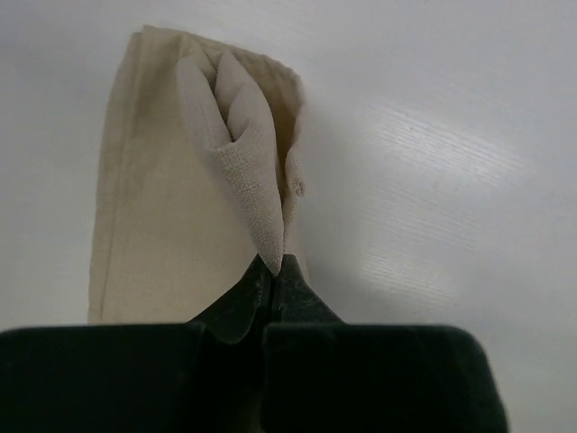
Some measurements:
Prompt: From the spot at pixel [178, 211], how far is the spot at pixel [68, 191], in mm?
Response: 92 mm.

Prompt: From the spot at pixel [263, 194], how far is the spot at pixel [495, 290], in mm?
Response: 272 mm.

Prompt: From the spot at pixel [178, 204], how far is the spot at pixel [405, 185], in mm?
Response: 175 mm.

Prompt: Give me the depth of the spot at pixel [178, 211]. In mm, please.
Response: 256 mm.

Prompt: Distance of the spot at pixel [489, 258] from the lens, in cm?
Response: 30.2 cm.

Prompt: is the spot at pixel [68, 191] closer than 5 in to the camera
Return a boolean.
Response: False

